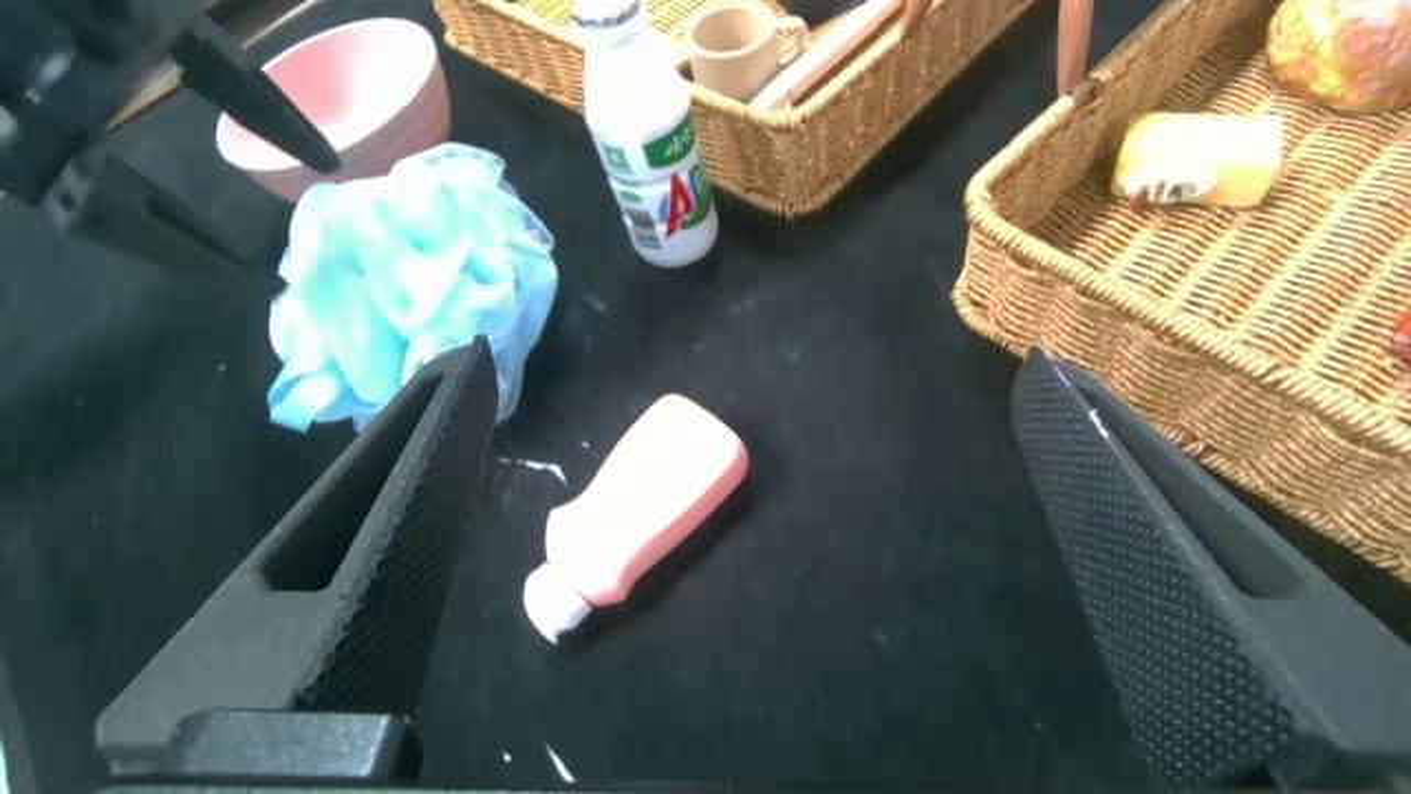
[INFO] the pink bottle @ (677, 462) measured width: 5 cm
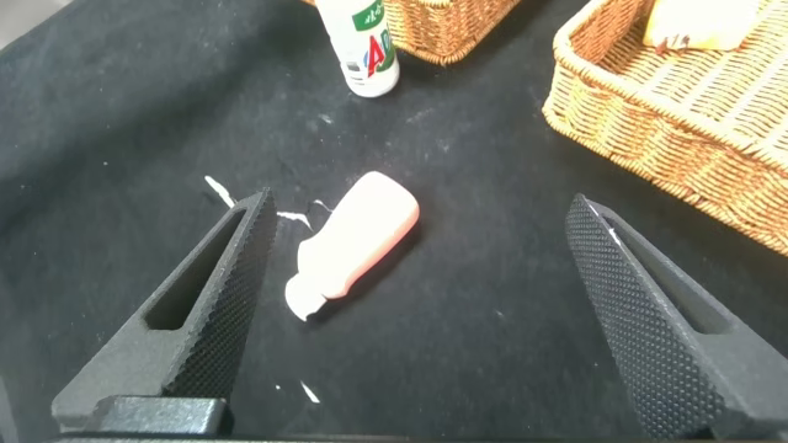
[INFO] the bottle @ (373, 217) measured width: 4 cm
